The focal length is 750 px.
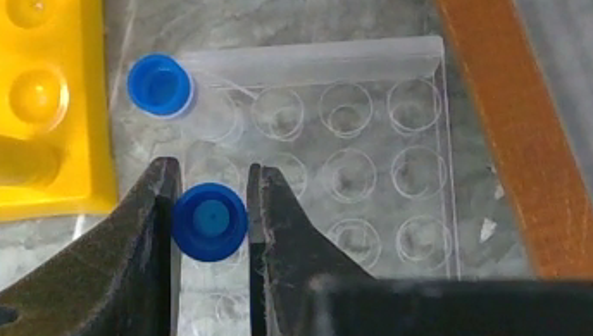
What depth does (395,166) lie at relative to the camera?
0.239 meters

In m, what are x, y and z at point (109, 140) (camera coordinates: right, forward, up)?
(-0.062, 0.245, 0.009)

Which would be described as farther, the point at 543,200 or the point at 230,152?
the point at 230,152

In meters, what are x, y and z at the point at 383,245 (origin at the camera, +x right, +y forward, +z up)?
(0.027, 0.238, -0.024)

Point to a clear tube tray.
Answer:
(350,149)

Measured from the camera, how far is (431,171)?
238 millimetres

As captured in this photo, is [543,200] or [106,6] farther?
[106,6]

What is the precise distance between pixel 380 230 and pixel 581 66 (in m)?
0.081

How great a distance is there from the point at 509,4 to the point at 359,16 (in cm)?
4.9

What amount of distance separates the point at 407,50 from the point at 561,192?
61 millimetres

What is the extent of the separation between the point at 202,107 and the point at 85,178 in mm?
44

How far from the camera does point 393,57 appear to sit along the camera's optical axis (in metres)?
0.234

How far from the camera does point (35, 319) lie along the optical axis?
0.250ft

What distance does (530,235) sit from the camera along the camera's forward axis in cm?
21.4

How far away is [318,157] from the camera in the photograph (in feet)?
0.791

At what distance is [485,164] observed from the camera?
9.32 inches

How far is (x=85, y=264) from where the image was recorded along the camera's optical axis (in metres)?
0.096

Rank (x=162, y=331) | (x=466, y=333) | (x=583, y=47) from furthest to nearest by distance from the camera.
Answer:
(x=583, y=47) > (x=162, y=331) > (x=466, y=333)

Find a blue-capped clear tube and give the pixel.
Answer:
(209,219)
